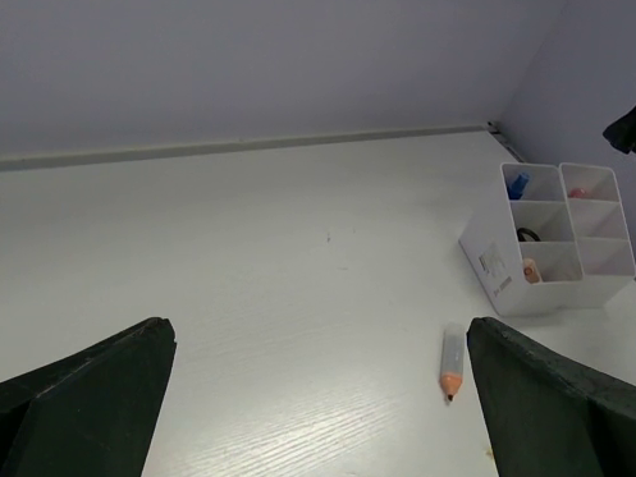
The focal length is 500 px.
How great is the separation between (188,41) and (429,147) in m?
0.432

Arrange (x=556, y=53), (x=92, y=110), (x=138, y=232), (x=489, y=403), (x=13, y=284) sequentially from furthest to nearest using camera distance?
(x=556, y=53) > (x=92, y=110) > (x=138, y=232) > (x=13, y=284) > (x=489, y=403)

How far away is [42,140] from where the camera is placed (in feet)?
2.110

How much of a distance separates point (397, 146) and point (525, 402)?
2.545 feet

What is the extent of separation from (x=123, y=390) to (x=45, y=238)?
500mm

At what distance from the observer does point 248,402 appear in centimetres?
47.1

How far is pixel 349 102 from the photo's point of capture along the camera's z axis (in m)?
0.821

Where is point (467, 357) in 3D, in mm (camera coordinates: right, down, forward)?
(175, 139, 571)

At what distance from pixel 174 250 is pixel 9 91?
257 mm

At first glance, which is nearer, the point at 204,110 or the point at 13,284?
the point at 13,284

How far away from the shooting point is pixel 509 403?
0.370ft

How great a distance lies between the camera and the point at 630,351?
0.642m

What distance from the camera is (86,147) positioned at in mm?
676

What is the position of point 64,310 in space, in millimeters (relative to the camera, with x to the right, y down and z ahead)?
(-248, 71, 495)

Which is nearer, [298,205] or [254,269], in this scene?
[254,269]

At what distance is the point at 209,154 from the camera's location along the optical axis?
719mm

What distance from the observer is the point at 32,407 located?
8.4 cm

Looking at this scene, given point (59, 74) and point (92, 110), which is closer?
point (59, 74)

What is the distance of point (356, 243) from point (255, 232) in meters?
0.133

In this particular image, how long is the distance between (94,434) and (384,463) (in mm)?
409

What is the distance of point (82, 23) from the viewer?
0.570 meters

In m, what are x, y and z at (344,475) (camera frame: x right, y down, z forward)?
(0.024, 0.216, 0.441)

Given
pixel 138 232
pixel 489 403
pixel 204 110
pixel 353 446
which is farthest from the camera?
pixel 204 110
